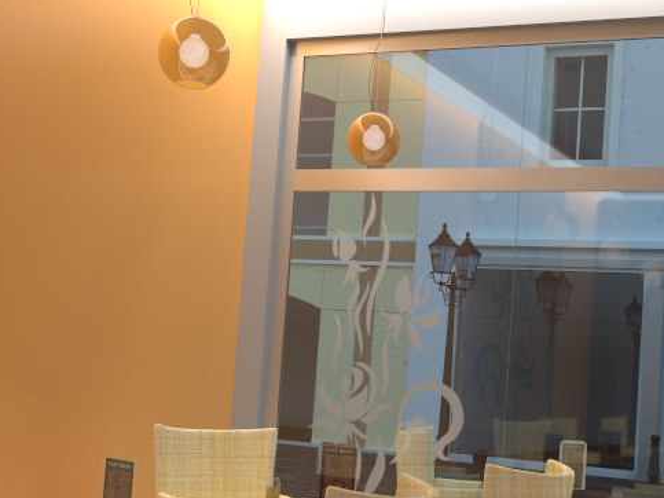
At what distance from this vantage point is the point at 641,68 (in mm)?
7078

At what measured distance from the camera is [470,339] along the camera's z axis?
24.1 feet

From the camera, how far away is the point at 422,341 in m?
7.49

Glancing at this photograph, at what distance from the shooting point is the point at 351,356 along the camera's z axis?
25.3ft

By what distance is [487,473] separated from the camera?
4915mm

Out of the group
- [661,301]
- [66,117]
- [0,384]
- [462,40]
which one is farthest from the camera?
[462,40]

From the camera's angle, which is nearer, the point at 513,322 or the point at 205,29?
the point at 205,29

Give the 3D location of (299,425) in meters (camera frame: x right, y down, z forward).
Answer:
(-0.21, 1.13, 7.81)

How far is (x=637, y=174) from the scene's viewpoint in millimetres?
7003

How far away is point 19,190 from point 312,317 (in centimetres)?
236

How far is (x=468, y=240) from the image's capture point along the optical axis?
744 centimetres

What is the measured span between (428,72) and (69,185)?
8.07ft

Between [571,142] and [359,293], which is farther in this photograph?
[359,293]

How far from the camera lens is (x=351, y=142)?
6.68 metres

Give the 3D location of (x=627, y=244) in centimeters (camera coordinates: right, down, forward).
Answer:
(171, -3, 699)

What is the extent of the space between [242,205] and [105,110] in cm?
153

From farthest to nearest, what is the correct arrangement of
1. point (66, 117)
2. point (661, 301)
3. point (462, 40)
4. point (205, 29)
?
point (462, 40)
point (661, 301)
point (66, 117)
point (205, 29)

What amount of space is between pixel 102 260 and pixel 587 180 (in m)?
2.83

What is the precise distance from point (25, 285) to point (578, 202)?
3.18 m

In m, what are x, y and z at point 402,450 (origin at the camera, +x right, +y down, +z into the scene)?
(0.43, 1.24, 7.46)

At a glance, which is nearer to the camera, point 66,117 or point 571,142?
point 66,117

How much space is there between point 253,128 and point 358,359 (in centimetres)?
170

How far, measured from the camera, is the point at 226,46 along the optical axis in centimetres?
511
